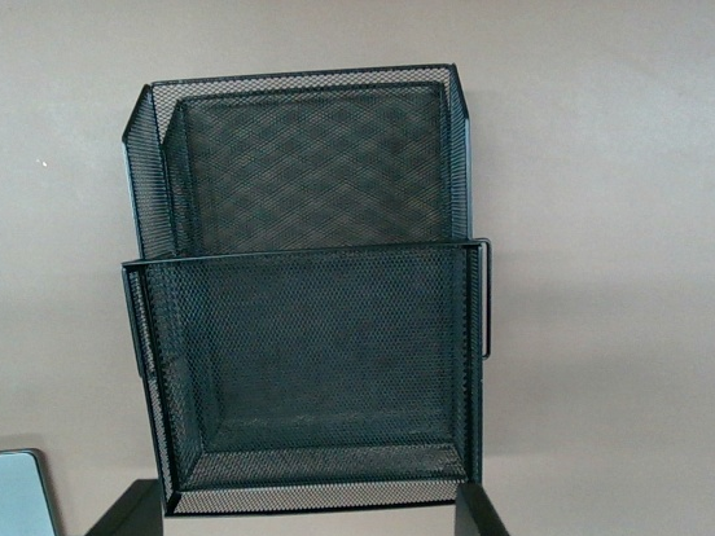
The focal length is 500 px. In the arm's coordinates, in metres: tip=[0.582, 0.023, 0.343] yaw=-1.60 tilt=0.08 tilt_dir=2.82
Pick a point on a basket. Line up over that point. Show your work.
Basket: at (312, 337)
Spot straight below the gripper: (339, 307)
Error right in the picture: about -0.028 m
Error up in the picture: about -0.031 m
Picture right, in the arm's axes = (cos(yaw), sin(yaw)) = (cos(-1.60), sin(-1.60)) = (-0.029, -1.000)
Picture up, in the arm's axes = (-sin(yaw), cos(yaw)) = (1.000, -0.029)
Move = error right * picture right + error up * picture up = -0.028 * (-0.029, -1.000) + (-0.031) * (1.000, -0.029) = (-0.030, 0.029) m
New position = tip + move = (0.582, 0.023) + (-0.030, 0.029) = (0.552, 0.052) m
Length of the move = sqrt((-0.030)^2 + 0.029^2) = 0.042 m
Lined up before moving (within 0.02 m)? 0.042 >= 0.02, so no
